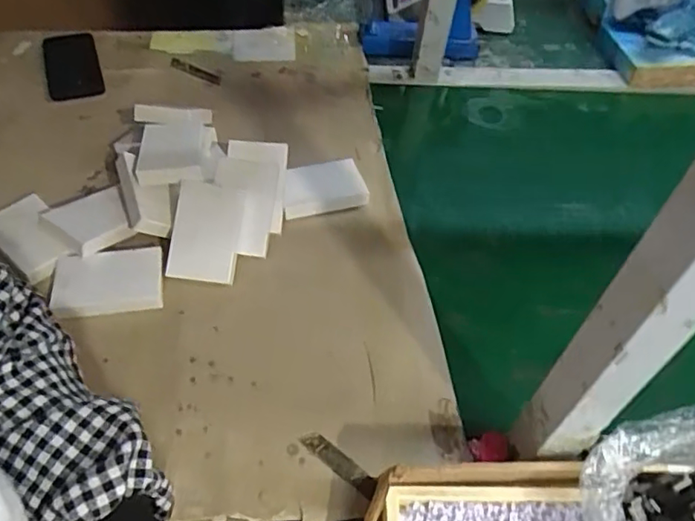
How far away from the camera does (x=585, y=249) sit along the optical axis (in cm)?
72.8

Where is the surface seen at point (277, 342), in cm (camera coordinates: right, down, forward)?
(-7.6, 8.9, 64.4)

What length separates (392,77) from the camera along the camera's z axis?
1.001m

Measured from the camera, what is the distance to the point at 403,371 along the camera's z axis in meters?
0.617

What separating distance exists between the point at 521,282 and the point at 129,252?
0.458 meters

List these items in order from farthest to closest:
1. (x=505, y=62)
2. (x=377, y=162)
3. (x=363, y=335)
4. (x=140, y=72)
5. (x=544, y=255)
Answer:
(x=505, y=62) > (x=140, y=72) > (x=377, y=162) > (x=544, y=255) > (x=363, y=335)

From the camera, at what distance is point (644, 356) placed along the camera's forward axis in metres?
0.388

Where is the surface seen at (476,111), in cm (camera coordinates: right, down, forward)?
(20.4, -23.6, 93.7)

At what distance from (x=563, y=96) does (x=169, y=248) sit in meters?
0.784

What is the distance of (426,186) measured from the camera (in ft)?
2.708

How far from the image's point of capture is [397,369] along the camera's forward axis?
618 mm

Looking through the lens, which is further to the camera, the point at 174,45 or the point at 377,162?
the point at 174,45

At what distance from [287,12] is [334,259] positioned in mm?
651

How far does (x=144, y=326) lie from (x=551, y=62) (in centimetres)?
85.6

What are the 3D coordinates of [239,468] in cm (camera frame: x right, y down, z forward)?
(-9.8, 18.9, 53.7)

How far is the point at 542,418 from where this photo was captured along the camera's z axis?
48.9 cm

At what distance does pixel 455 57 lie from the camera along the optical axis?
42.24 inches

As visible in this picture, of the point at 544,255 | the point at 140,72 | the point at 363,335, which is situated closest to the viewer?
the point at 363,335

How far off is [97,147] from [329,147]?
320mm

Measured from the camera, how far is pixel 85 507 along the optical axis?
295mm

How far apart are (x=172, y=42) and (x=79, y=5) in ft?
1.267

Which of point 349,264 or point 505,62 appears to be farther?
point 505,62
